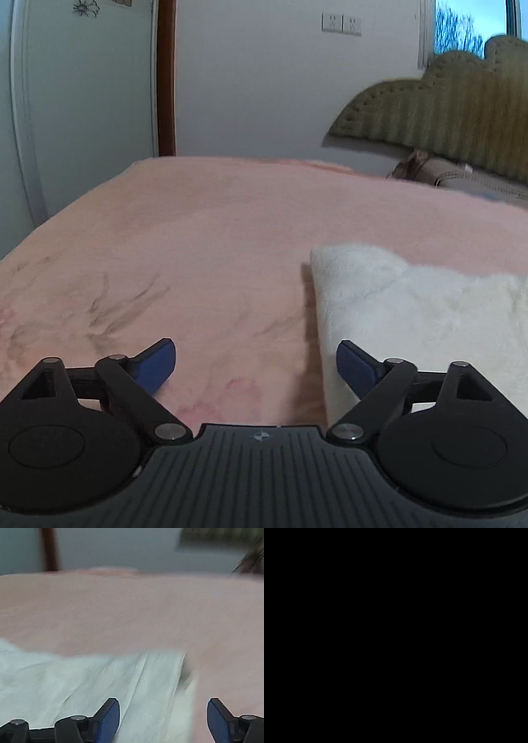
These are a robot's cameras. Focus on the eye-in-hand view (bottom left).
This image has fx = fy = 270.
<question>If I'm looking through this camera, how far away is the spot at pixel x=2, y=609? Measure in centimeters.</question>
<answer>51.8</answer>
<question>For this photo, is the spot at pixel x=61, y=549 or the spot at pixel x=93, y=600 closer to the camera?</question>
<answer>spot at pixel x=93, y=600</answer>
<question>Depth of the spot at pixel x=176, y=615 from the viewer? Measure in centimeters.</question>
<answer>43.9</answer>
